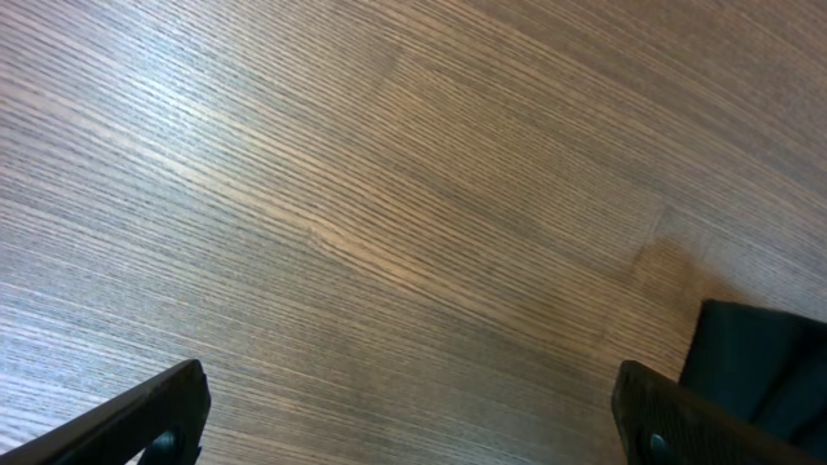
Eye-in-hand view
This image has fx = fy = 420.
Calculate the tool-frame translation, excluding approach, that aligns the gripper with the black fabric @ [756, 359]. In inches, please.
right 8.0 / down 4.1
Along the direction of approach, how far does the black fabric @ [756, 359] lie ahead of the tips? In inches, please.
4.7
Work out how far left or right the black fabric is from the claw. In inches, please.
right 8.0
